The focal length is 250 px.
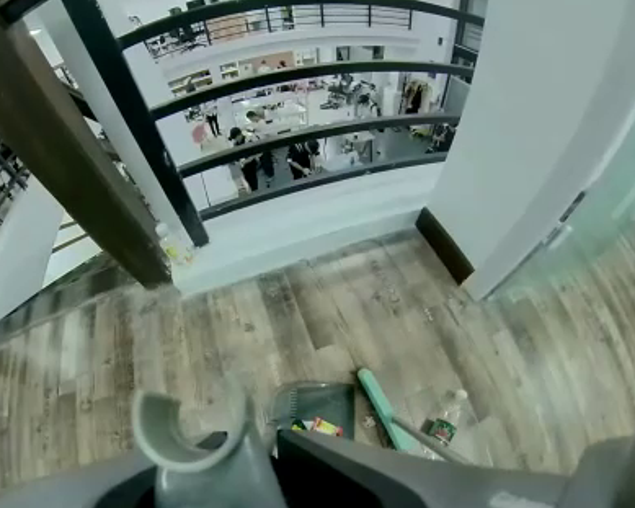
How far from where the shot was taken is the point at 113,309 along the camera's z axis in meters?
0.793

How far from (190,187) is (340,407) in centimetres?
83.6

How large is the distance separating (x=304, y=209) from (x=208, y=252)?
418mm

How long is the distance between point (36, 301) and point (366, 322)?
5.488ft

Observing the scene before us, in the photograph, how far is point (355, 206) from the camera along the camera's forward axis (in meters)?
1.053

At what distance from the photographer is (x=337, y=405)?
0.656 m

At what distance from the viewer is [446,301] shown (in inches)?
36.28

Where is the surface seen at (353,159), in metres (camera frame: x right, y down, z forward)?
(0.137, -0.344, 0.936)

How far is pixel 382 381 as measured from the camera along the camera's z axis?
2.359ft

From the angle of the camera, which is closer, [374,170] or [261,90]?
[261,90]

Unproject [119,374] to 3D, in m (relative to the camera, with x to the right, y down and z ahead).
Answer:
(-0.705, 0.419, 0.627)

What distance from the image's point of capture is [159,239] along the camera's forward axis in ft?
2.409

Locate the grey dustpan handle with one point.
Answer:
[190,466]

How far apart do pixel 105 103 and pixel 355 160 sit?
2.712 feet

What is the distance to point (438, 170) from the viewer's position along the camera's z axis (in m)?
1.270

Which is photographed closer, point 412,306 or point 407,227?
point 412,306

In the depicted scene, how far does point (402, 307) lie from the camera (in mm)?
889
